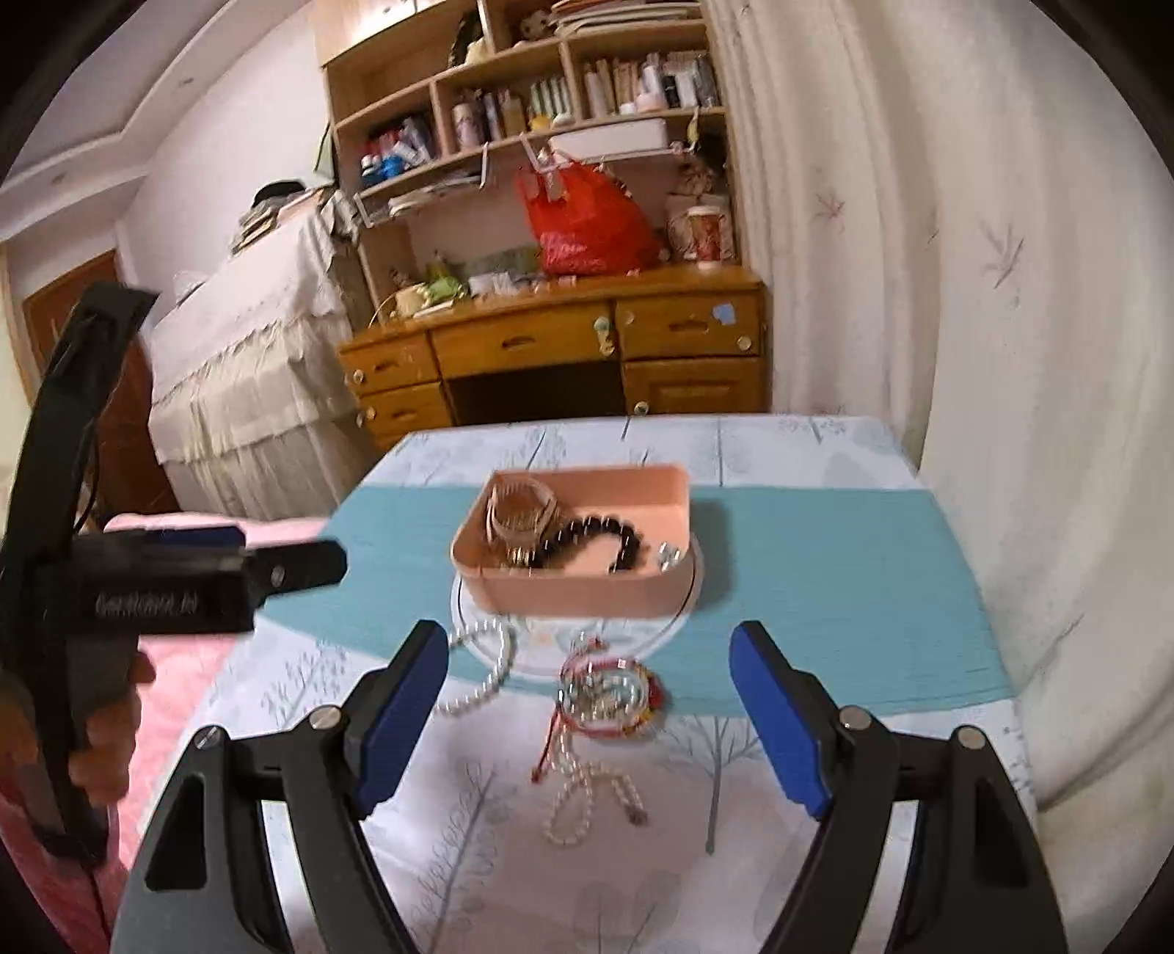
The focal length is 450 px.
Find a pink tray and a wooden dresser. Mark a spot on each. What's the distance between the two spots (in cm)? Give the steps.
Pink tray: at (650, 498), depth ≈ 39.5 cm
Wooden dresser: at (674, 339), depth ≈ 98.8 cm
Gap in the image plane ≈ 40.8 cm
Depth gap = 98.8 - 39.5 = 59.3 cm
Distance = √(gap in the image plane² + depth gap²) = √(40.8² + 59.3²) = 72.0 cm
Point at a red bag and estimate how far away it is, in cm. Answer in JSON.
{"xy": [593, 230], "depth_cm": 97.6}
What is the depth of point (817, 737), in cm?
6.7
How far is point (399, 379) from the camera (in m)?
1.193
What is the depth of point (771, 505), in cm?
37.9
